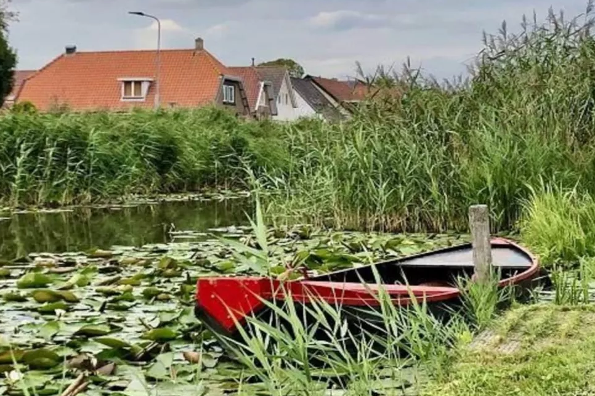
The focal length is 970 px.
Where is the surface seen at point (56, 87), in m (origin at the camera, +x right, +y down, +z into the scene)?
(-12.52, -5.74, 49.51)

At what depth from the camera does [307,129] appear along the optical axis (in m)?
14.9

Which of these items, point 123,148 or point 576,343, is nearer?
point 576,343

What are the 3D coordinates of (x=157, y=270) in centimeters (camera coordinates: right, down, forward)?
(-126, 66, 870)

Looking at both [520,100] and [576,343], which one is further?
[520,100]

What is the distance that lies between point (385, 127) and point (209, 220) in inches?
144

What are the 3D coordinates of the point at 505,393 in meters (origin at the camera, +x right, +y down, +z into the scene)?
(1.03, 0.97, 4.88)

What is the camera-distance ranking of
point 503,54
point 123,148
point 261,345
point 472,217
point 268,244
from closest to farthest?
point 261,345, point 472,217, point 268,244, point 503,54, point 123,148

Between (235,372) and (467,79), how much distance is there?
30.1ft

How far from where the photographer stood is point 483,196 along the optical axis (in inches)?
467

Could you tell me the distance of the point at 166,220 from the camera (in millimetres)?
15164

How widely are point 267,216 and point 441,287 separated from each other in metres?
6.87

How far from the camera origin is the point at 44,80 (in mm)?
50222

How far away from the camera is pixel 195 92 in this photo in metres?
48.1

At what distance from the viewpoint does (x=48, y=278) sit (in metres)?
8.00

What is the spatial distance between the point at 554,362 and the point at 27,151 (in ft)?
42.7

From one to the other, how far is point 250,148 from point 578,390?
19.3m

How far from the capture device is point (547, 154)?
11.9 m

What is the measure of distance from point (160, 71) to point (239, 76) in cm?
818

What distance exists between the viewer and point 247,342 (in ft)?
16.5

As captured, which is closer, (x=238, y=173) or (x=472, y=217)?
(x=472, y=217)

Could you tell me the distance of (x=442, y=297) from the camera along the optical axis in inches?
242

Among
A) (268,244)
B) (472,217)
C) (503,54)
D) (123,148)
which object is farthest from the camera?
(123,148)
